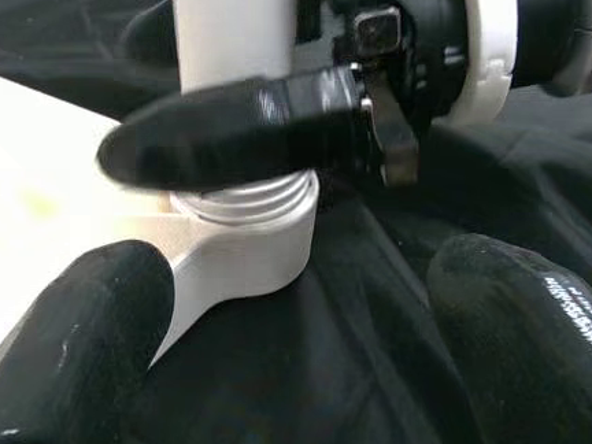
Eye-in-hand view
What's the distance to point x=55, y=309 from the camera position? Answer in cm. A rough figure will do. ~7 cm.
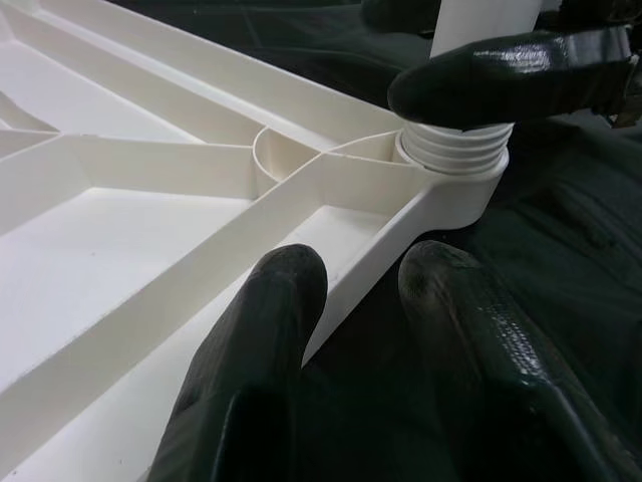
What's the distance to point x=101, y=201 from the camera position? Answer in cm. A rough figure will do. ~19 cm.
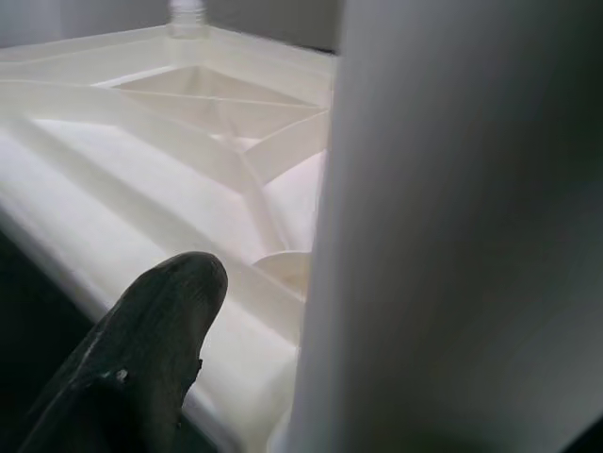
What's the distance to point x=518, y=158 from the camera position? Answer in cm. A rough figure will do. ~7 cm.
